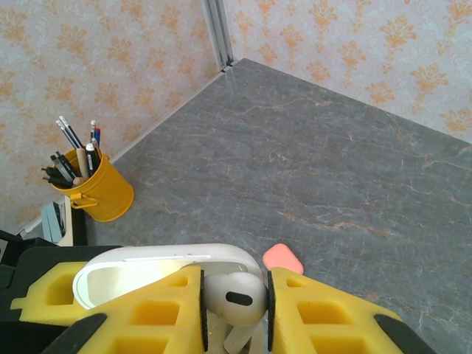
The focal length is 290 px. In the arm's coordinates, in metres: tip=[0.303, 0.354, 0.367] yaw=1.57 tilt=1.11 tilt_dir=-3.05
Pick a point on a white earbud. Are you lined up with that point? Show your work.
White earbud: at (240, 294)
Where the gripper would land, going straight down: (240, 283)
Error right in the picture ≈ 0.000 m
Error up in the picture ≈ -0.005 m
Picture right, in the arm's axes = (cos(yaw), sin(yaw)) = (cos(1.57), sin(1.57)) = (0.001, 1.000)
Picture up, in the arm's axes = (-sin(yaw), cos(yaw)) = (-1.000, 0.001)
Move = error right × picture right + error up × picture up = 0.000 × (0.001, 1.000) + (-0.005) × (-1.000, 0.001) = (0.005, 0.000) m
New position = tip + move = (0.303, 0.354) + (0.005, 0.000) = (0.308, 0.354) m
Length of the move = √(0.005² + 0.000²) = 0.005 m
Lined up (within 0.02 m)? 0.005 < 0.02, so yes
